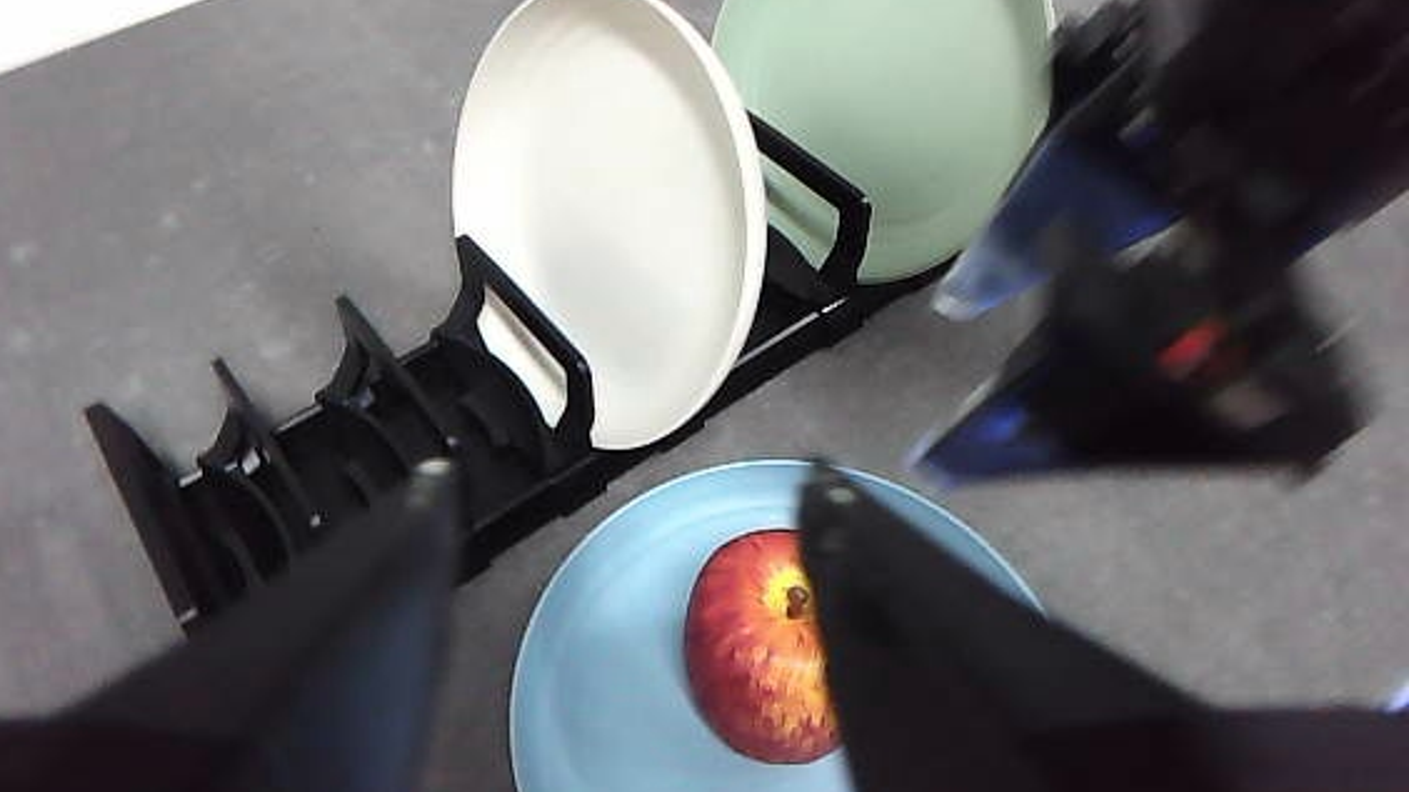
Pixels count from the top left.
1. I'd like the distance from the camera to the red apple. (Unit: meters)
0.372
